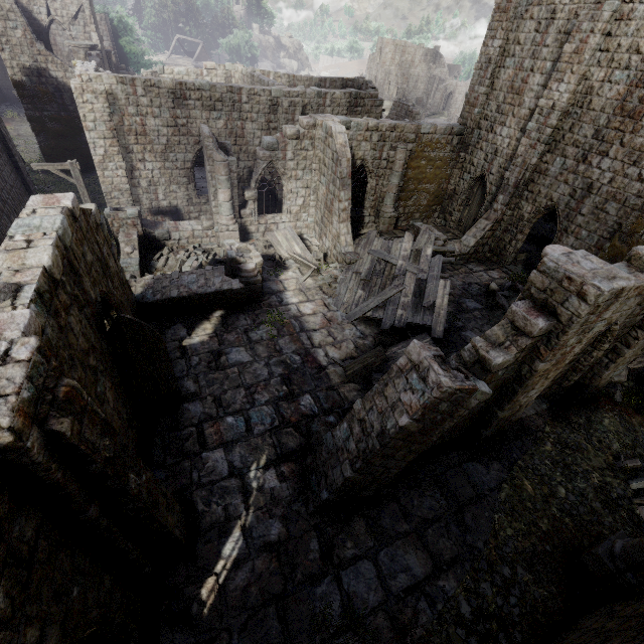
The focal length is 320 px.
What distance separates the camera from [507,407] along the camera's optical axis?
27.9ft

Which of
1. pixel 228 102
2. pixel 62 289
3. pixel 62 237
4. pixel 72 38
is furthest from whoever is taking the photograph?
pixel 72 38

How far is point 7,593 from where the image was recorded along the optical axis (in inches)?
113

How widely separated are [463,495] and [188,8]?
348 ft

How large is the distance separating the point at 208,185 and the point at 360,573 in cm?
1661

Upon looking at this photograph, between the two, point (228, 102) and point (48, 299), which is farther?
point (228, 102)

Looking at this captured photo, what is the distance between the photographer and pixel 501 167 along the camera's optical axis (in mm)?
18203

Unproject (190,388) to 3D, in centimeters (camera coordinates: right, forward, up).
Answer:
(-429, 1052, -219)

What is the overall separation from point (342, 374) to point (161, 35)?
96.6m

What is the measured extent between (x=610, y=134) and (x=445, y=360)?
14.2 metres

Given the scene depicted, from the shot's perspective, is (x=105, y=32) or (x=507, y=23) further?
(x=105, y=32)

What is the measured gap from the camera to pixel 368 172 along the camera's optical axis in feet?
62.1

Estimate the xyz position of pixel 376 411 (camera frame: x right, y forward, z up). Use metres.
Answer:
(1.25, 7.31, -2.02)

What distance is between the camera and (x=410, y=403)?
21.7ft

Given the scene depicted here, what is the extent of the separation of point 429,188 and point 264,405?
59.2 ft

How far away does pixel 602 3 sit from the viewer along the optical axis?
41.7 ft

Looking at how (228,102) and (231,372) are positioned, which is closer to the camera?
(231,372)

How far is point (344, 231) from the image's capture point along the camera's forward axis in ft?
53.4

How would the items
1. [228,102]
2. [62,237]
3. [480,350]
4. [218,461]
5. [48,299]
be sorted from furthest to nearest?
[228,102] → [218,461] → [480,350] → [62,237] → [48,299]

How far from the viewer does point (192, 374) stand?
35.9 ft

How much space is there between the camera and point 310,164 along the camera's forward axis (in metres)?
17.1

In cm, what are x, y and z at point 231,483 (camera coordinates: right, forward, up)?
(-235, 841, -422)

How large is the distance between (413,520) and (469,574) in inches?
61.0
